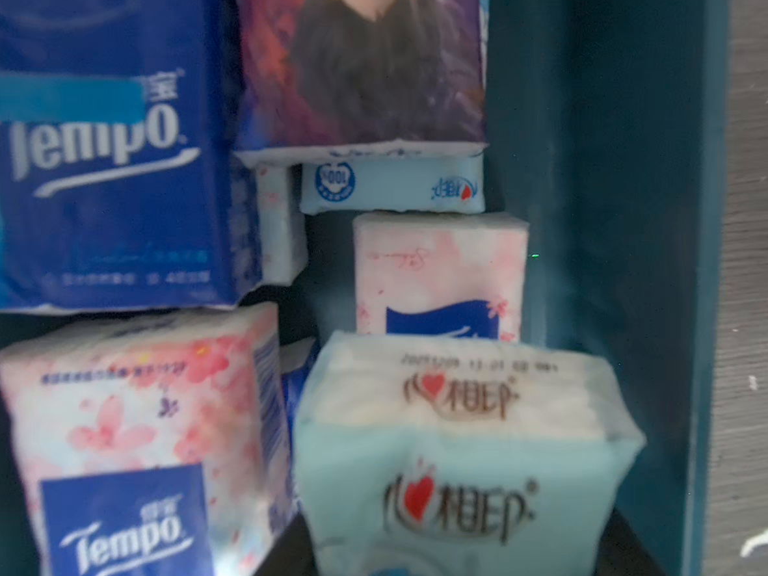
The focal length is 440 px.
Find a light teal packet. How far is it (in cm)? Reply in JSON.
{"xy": [462, 469], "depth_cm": 5.7}
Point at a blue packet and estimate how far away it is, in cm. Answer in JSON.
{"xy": [76, 96], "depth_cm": 8.1}
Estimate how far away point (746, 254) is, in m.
0.173
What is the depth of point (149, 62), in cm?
8.2
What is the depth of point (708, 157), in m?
0.092
